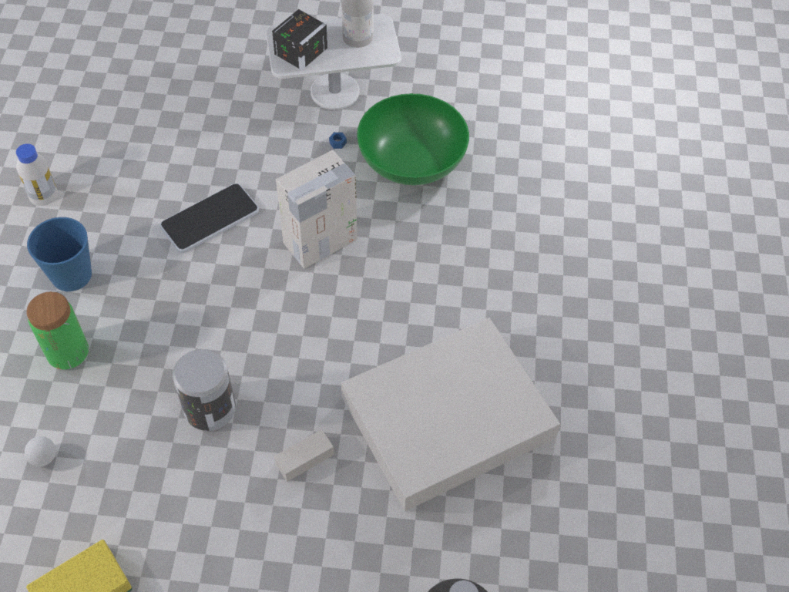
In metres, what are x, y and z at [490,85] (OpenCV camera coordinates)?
(0.171, -0.374, 1.897)

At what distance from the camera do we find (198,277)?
5.437 ft

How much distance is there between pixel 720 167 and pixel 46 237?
1.101 meters

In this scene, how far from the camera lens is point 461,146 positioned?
69.66 inches

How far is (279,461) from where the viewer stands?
145.9 cm

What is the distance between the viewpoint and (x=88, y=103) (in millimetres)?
1858

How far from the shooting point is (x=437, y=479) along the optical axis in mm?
1427

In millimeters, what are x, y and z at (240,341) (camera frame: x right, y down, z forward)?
(-230, 69, 1594)

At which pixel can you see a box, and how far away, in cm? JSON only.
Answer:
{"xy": [317, 208], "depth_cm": 157.3}

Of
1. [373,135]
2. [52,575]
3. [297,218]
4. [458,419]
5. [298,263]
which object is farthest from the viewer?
[373,135]

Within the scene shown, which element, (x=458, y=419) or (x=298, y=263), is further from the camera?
(x=298, y=263)

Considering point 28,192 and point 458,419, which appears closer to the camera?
point 458,419

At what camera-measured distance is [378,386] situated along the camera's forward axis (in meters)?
1.504

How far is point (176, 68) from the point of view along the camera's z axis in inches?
75.11

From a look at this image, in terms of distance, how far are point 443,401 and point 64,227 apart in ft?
2.083

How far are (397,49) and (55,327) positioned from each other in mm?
726

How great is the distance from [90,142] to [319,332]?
21.68 inches

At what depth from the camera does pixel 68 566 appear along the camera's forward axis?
1.367 m
